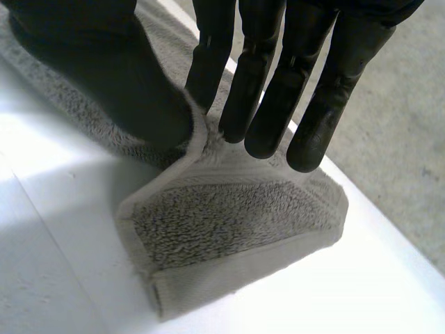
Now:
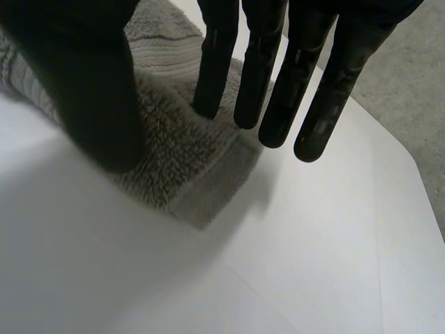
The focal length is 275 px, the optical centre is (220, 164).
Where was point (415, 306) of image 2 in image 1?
out of view
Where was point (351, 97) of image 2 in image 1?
[402, 235]
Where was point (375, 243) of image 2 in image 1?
out of view
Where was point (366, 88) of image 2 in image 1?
[420, 228]
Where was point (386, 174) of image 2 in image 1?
out of view
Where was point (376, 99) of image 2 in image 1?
[432, 242]
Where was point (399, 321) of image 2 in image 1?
out of view
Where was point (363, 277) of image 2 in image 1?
out of view
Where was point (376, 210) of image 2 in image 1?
out of view
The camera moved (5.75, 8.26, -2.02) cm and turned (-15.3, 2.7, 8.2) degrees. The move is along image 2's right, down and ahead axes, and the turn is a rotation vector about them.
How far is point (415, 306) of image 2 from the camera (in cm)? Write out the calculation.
Match in image 1: out of view, so can't triangulate
Estimated depth ~ 23.3 cm
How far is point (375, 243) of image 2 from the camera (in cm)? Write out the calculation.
Match in image 1: out of view, so can't triangulate
Estimated depth ~ 24.7 cm
